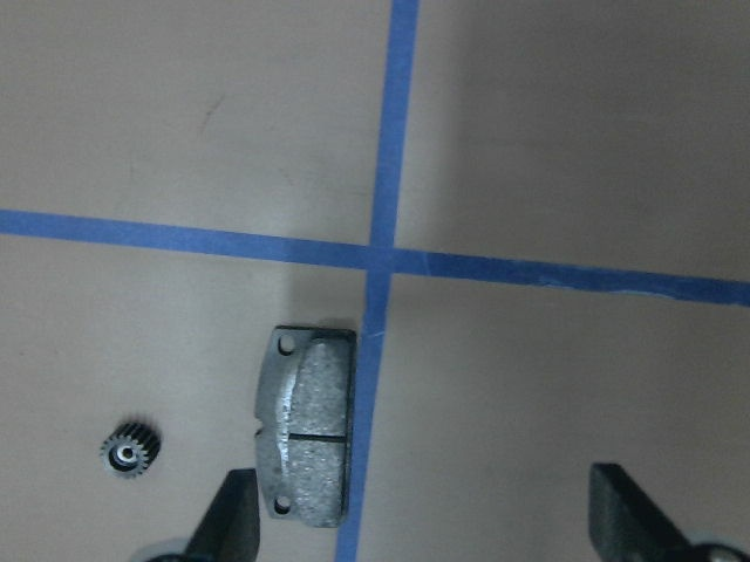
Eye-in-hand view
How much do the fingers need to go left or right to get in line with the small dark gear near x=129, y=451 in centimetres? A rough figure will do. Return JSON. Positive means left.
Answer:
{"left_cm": 12}
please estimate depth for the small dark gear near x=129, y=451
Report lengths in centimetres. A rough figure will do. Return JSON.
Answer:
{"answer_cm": 24}
